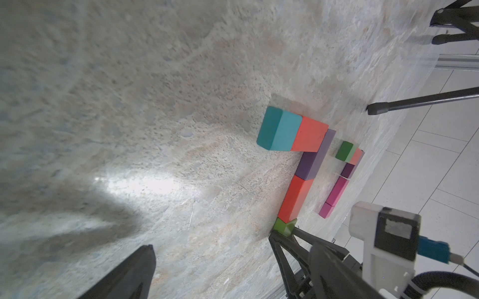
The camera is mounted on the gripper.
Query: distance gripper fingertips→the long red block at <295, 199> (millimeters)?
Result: About 134 mm
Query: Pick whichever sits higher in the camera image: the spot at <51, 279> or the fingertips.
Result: The fingertips
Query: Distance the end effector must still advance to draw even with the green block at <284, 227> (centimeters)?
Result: About 9.4 cm
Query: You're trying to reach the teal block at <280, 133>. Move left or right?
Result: Right
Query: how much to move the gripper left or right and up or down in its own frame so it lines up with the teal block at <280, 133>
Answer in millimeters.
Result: 36 mm to the right, 46 mm up
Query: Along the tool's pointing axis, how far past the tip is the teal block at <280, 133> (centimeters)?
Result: About 5.8 cm
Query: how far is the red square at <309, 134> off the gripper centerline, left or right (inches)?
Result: 2.8 in to the right
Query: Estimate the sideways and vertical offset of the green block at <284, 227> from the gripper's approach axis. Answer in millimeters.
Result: 67 mm to the right, 88 mm down
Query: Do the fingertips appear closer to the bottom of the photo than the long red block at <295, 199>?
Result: Yes
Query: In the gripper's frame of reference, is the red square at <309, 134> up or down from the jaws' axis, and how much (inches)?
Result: 1.4 in up
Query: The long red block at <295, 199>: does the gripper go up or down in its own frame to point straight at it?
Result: Down
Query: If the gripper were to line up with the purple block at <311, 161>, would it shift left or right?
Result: Right
